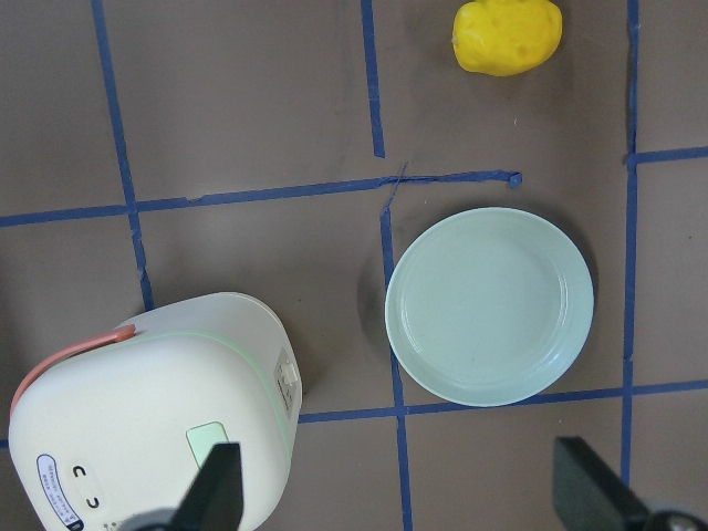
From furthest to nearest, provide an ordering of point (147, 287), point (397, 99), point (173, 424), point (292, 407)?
1. point (147, 287)
2. point (397, 99)
3. point (292, 407)
4. point (173, 424)

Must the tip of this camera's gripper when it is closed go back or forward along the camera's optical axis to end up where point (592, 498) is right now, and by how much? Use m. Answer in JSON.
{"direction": "back", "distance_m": 0.037}

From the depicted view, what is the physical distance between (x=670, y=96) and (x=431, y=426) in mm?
396

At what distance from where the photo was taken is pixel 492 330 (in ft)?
1.67

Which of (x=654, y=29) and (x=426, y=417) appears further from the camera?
(x=426, y=417)

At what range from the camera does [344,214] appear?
496 millimetres

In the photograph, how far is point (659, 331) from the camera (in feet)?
1.70

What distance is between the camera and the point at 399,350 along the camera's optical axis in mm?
500

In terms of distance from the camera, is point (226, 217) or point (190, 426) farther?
point (226, 217)

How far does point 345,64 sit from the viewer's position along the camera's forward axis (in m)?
0.47

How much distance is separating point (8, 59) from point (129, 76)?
0.373ft

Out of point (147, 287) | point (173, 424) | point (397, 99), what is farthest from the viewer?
point (147, 287)

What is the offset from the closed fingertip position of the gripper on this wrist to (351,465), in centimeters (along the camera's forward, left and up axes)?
(39.3, 2.1, -16.0)

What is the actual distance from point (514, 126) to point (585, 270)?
0.15 m

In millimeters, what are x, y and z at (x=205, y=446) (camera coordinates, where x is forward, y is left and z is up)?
(346, 105, -125)

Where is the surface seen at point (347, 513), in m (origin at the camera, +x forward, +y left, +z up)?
(0.565, 0.014, -0.279)

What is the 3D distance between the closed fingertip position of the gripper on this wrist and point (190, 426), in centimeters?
22.7

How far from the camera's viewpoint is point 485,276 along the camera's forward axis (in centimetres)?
49.8

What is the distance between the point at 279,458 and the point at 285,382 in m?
0.08

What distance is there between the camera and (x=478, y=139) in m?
0.48

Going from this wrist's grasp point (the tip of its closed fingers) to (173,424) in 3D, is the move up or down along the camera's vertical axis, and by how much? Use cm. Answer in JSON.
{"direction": "down", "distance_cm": 4.9}

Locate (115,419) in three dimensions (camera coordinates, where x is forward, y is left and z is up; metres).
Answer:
(0.342, 0.164, -0.106)

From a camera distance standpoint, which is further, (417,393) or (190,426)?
(417,393)

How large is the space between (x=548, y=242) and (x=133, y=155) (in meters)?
0.40

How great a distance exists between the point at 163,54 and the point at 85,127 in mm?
102

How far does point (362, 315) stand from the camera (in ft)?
1.70

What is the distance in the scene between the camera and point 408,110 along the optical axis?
1.558ft
